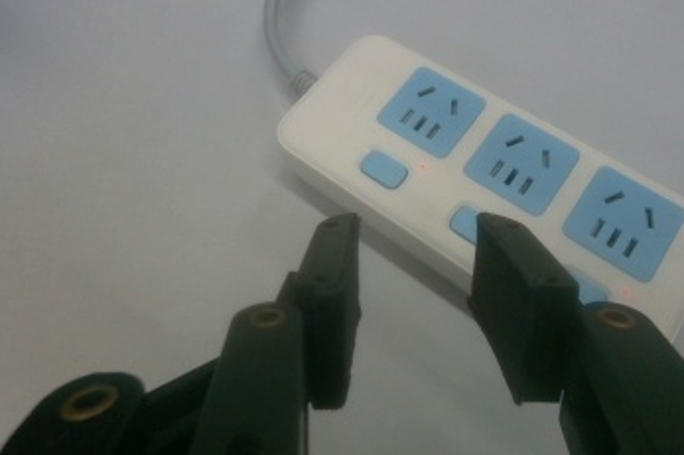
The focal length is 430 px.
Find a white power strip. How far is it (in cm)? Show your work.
Location: (418, 150)
Edges: (451, 278), (537, 118)
Size in pixels = sqrt((537 - 451)^2 + (278 - 118)^2) = 182 px
True size ≈ 7.3 cm
Distance = focal length * true size / size in pixels = 430 * 7.3 / 182 = 17.2 cm
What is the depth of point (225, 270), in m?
0.189
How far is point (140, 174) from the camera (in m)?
0.209
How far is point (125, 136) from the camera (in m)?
0.217
